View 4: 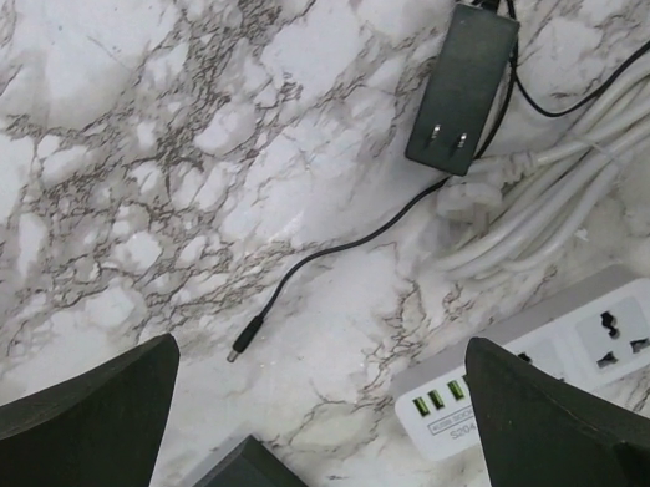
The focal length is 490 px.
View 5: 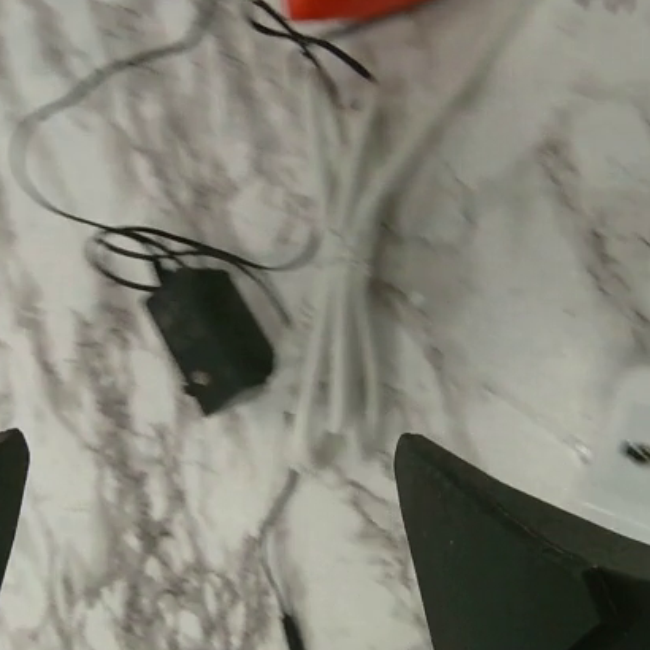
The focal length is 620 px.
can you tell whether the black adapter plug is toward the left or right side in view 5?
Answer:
Left.
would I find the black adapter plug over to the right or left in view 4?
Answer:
Right.
